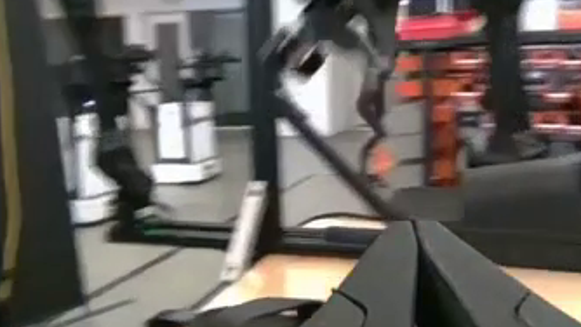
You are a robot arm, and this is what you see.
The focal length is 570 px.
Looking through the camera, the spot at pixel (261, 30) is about 0.767 m away.
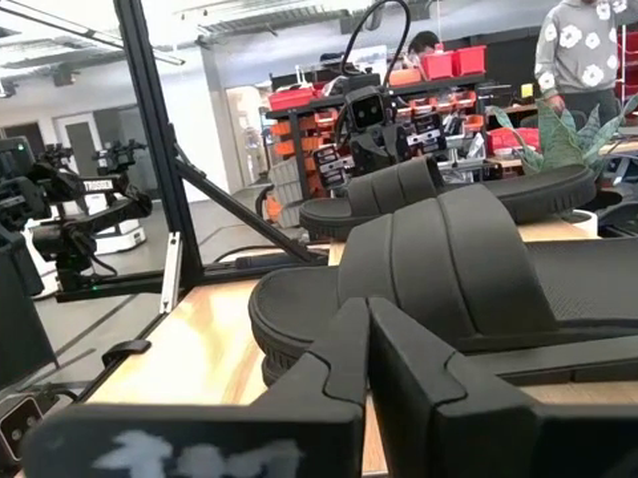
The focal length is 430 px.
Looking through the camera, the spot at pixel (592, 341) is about 0.155 m away.
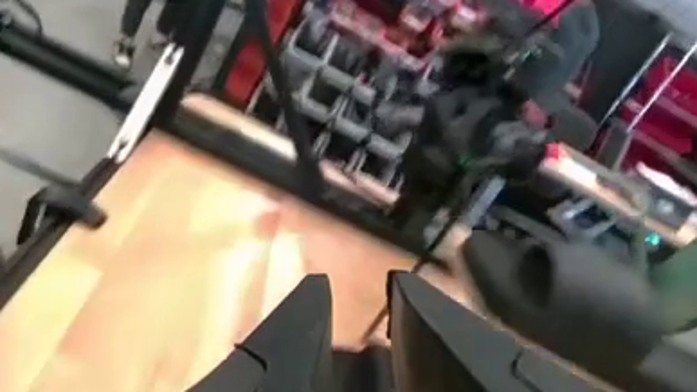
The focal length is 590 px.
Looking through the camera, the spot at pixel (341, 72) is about 2.165 m away.
